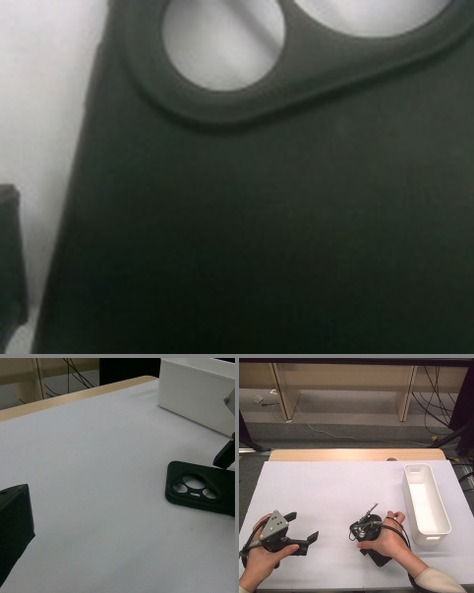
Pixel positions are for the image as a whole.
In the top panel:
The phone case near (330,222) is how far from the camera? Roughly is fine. 0.09 m.
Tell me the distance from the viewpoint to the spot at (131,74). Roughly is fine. 0.09 m.
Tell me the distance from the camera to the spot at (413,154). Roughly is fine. 0.09 m.
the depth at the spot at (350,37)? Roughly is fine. 0.09 m.
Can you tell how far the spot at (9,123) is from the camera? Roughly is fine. 0.10 m.
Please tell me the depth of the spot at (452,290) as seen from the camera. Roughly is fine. 0.09 m.
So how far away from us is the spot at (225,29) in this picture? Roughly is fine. 0.10 m.
